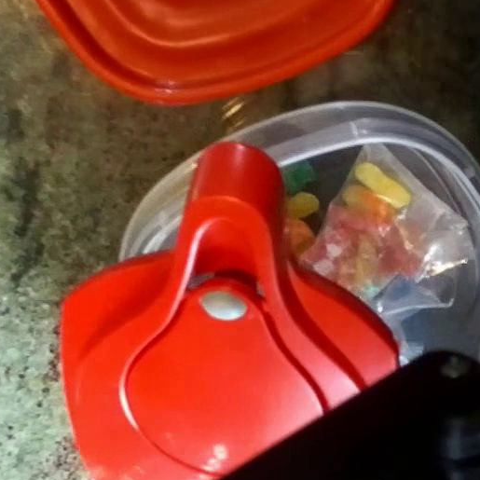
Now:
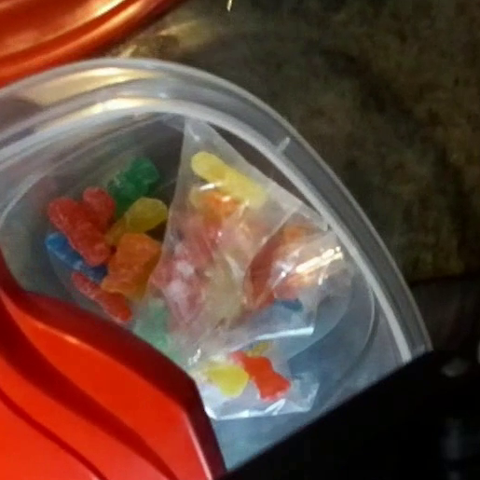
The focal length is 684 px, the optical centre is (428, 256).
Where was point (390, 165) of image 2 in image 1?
out of view
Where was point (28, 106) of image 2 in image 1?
[296, 131]
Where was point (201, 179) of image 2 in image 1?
[361, 184]
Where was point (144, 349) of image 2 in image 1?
[365, 309]
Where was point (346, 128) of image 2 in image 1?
hidden
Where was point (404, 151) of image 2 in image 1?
out of view
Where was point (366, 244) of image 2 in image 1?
out of view
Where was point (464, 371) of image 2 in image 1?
on the gripper
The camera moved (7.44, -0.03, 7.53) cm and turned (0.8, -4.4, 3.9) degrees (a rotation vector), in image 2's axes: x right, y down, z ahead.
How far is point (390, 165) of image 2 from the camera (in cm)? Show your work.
Match in image 1: out of view, so can't triangulate
Depth ≈ 28.5 cm
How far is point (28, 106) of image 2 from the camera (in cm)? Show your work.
Match in image 1: (296, 131)
Lens distortion: small
Corrected for the turn = (296, 131) rotated by (-0.8, 4.4, -3.9) degrees = (342, 150)
Parallax in x = 342 - 28 = 314 px
Pixels from centre = 342 - 428 = -86 px
Depth = (focal length · move right - pixels from centre · move ahead) / parallax = (684 · 7.44 - (-86) · 7.53) / 314 = (5088.96 - (-647.58)) / 314 = 5736.54 / 314 = 18.3 cm
